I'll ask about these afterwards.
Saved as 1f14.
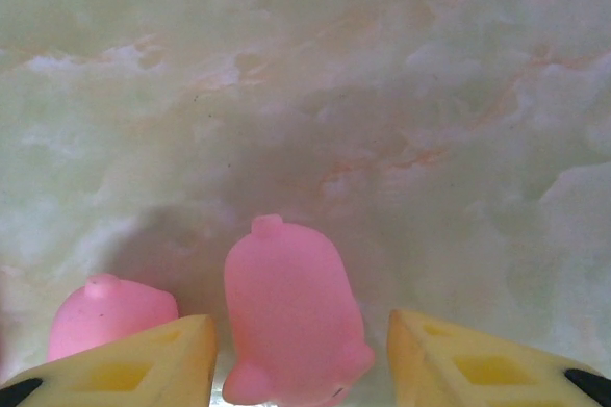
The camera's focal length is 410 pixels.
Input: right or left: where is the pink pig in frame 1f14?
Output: Left
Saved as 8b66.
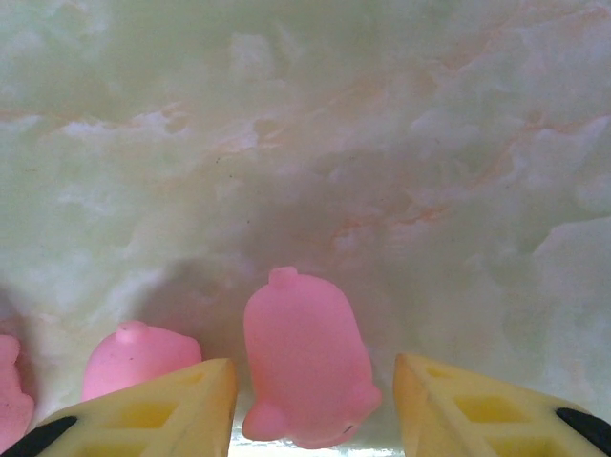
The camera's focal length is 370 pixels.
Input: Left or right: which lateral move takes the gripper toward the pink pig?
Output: Left
